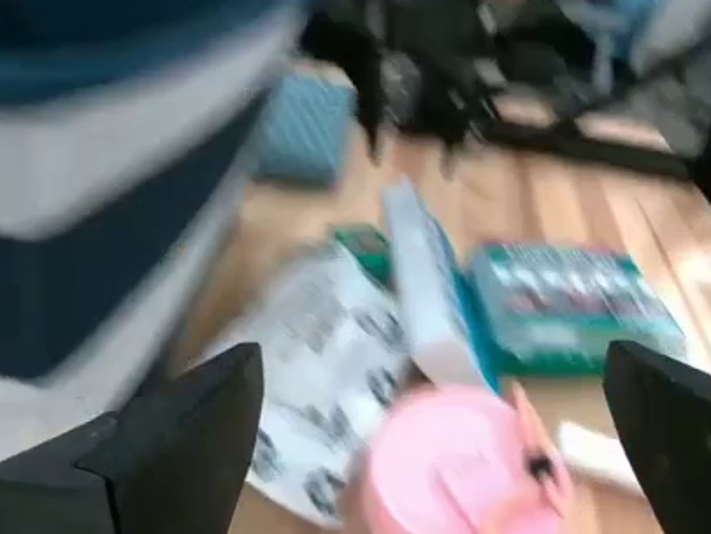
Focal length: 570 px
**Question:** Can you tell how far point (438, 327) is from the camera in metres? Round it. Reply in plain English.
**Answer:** Approximately 0.33 m.

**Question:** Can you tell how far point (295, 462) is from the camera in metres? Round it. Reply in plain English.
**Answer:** Approximately 0.30 m.

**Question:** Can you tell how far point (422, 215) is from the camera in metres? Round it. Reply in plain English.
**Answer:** Approximately 0.44 m.

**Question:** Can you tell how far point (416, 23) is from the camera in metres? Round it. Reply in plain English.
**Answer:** Approximately 0.36 m.

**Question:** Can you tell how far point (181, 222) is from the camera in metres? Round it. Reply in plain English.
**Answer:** Approximately 0.24 m.

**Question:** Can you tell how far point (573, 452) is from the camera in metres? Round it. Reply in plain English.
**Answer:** Approximately 0.35 m.

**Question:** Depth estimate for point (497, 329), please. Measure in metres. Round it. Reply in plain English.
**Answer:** Estimated at 0.40 m.

